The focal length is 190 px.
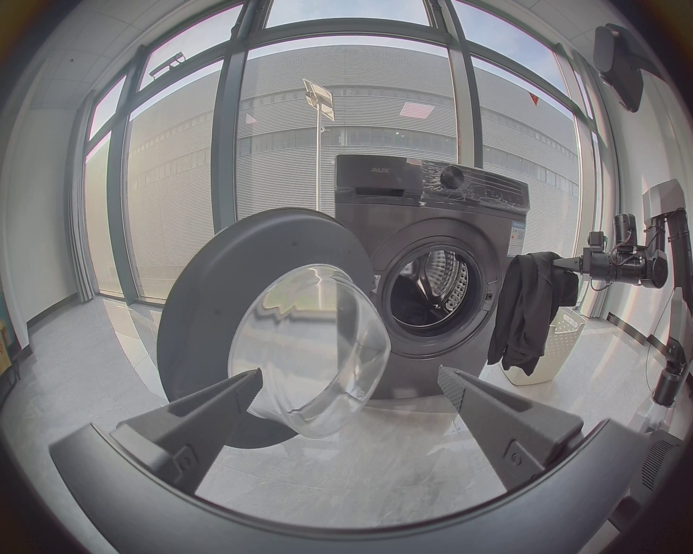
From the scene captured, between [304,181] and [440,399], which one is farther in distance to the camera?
[304,181]

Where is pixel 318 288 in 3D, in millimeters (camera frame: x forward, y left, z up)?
(289, 42, -18)

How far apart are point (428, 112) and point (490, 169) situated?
51.3cm

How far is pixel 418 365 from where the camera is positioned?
0.593 meters

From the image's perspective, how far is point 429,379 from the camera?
617 millimetres

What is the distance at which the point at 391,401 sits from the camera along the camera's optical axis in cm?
65.9

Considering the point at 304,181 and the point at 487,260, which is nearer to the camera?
the point at 487,260

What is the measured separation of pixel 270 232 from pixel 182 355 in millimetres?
173

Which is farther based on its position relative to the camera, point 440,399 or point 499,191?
point 440,399

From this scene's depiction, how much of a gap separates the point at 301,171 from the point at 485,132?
1.152 meters

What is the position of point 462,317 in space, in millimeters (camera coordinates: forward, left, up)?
(555, -387, -137)

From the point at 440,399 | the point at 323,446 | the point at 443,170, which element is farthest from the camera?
the point at 440,399

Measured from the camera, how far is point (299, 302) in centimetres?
26.4

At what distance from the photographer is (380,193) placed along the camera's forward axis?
0.426 m

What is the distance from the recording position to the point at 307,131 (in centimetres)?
92.7

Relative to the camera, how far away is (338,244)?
1.053 feet

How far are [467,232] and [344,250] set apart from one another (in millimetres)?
364

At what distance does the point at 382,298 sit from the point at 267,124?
1.228m

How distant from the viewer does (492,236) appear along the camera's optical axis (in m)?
0.446

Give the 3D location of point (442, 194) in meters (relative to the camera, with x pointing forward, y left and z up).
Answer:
(0.413, -0.241, 0.205)

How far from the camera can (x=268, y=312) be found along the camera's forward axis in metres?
0.230

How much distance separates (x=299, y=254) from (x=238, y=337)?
0.136 m

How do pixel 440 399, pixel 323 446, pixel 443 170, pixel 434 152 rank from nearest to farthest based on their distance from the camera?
1. pixel 443 170
2. pixel 323 446
3. pixel 440 399
4. pixel 434 152
